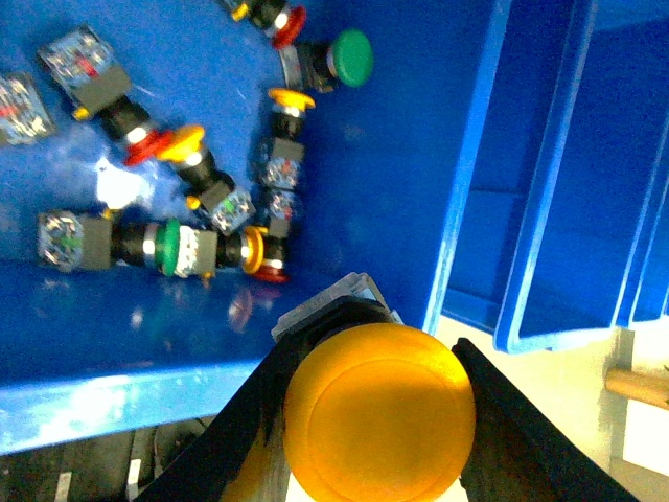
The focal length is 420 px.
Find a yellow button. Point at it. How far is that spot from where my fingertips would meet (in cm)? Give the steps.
Where the fingertips would meet: pixel (370, 345), depth: about 10.2 cm
Yellow button: pixel (379, 413), depth: about 7.6 cm
Ahead = object depth - fingertip depth = 7.6 - 10.2 = -2.6 cm
Right of the fingertips: about 0.0 cm
Down from the fingertips: about 0.7 cm
Straight-line distance = sqrt(ahead^2 + right^2 + down^2) = sqrt((-2.6)^2 + 0.0^2 + 0.7^2) = 2.7 cm
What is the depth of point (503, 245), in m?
0.386
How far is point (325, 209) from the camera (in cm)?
34.3
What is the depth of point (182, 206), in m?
0.304
